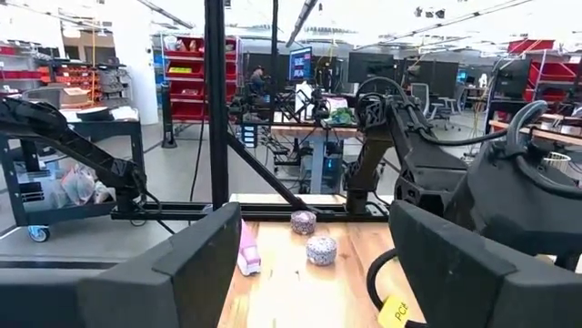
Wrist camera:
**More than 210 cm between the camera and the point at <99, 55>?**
Yes

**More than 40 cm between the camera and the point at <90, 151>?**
Yes

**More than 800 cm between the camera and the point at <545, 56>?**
No

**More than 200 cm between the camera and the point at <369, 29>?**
Yes

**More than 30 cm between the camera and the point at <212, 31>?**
Yes

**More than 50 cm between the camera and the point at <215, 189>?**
Yes

